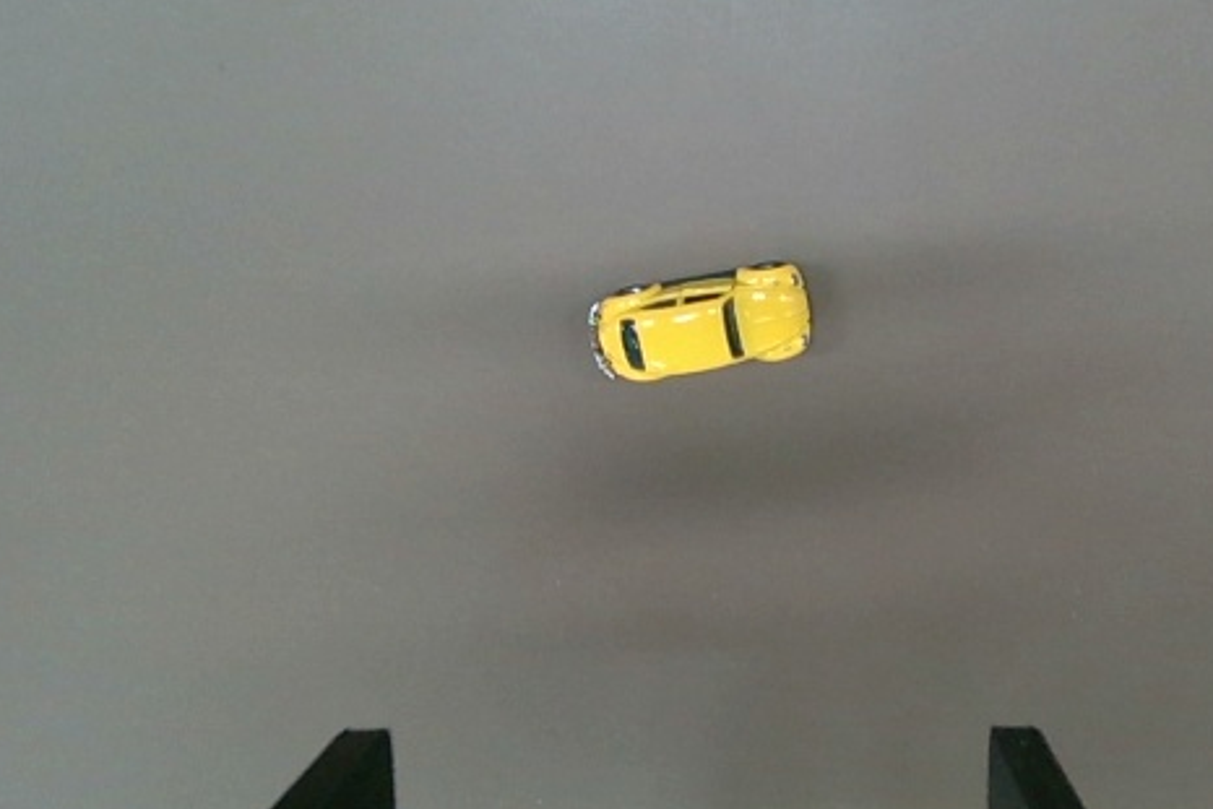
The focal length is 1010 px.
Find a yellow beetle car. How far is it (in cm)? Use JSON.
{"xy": [701, 323], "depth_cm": 48.4}
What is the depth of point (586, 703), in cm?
58.7
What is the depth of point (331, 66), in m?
0.481
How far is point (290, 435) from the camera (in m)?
0.538
